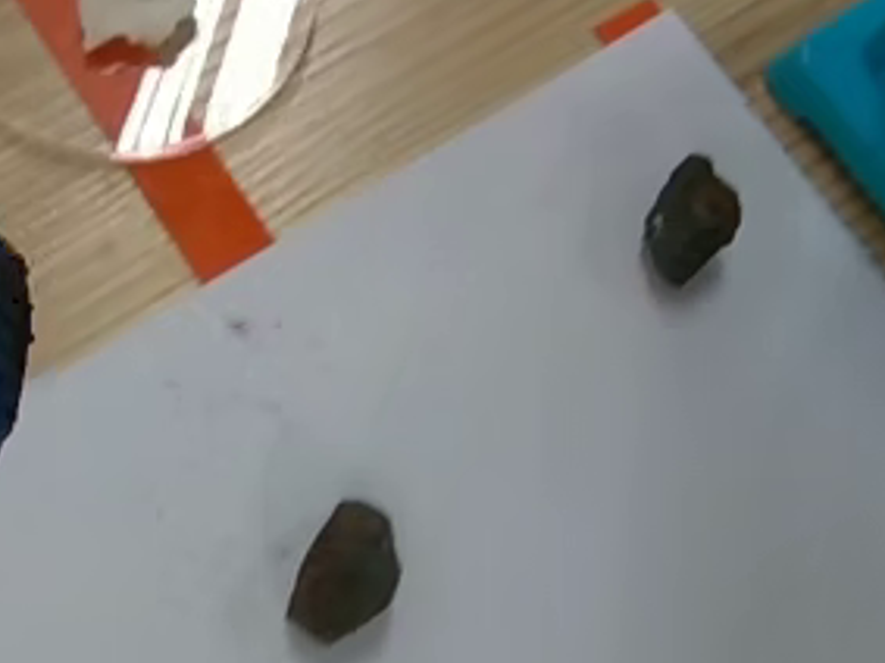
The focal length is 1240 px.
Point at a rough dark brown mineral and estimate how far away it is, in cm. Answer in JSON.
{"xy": [345, 583], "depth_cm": 23.6}
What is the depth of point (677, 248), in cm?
27.1
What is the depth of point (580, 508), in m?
0.264
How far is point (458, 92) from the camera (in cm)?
29.3
